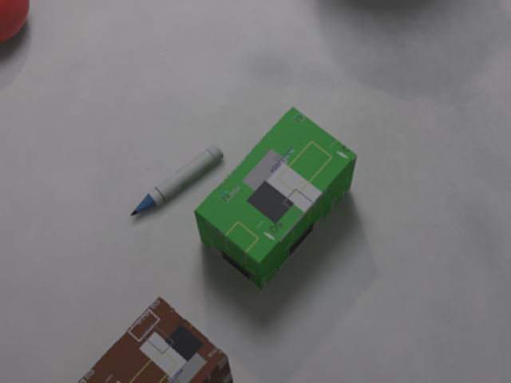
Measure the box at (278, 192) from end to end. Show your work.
True size ~ 14.0 cm
Opposite edges: (221, 257), (329, 135)
Apparent size = sqrt((329 - 221)**2 + (257 - 135)**2) = 163 px
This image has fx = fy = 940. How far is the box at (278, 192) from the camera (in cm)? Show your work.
Distance from the camera = focal length * true size / apparent size = 940 * 14.0 / 163 = 80.7 cm
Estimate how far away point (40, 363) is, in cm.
78.2
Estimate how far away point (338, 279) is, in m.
0.804
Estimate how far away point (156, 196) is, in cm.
82.0
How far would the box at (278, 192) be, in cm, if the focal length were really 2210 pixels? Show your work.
Distance from the camera = focal length * true size / apparent size = 2210 * 14.0 / 163 = 189.8 cm
